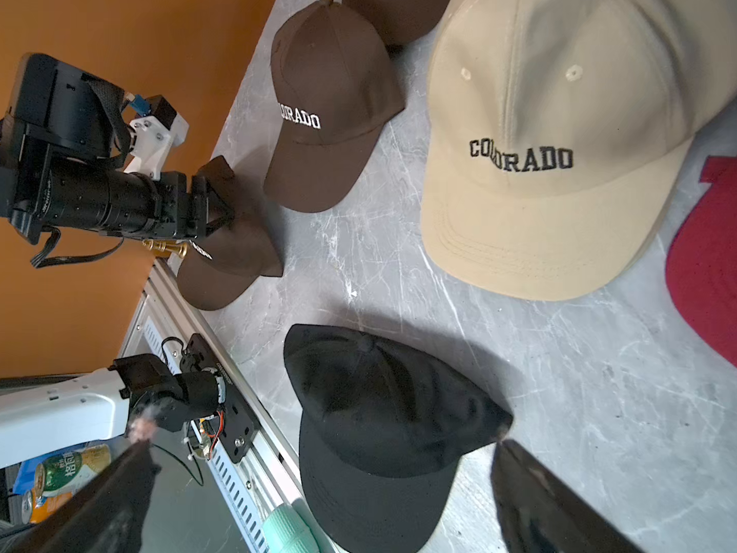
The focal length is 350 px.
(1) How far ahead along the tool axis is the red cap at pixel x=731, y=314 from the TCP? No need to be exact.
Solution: 4 in
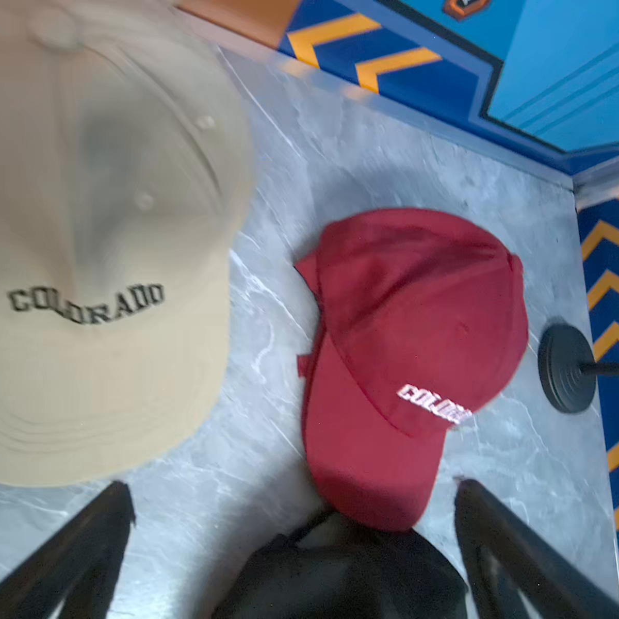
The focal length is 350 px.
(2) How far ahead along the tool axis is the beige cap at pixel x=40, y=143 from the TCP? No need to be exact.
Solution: 3 in
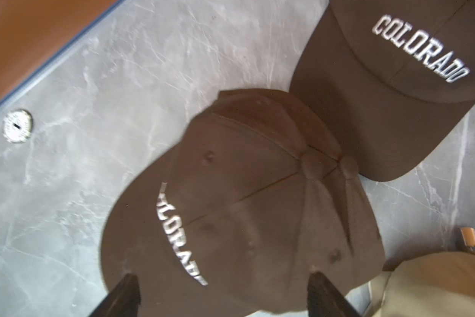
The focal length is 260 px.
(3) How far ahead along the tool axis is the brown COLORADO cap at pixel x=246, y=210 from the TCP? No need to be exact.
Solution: 2 in
